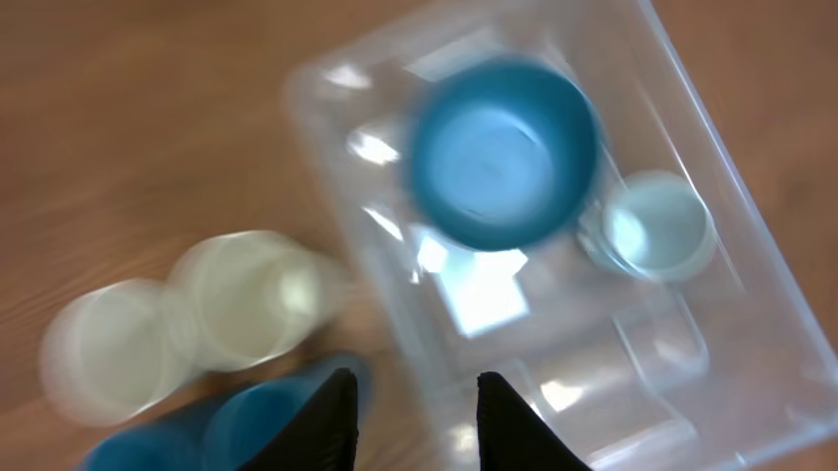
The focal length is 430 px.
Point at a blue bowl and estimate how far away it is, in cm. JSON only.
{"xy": [504, 136], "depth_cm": 41.5}
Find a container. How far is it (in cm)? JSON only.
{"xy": [673, 373], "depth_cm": 42.0}
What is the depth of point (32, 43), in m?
0.494
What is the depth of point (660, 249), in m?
0.354
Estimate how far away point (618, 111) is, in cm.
44.4
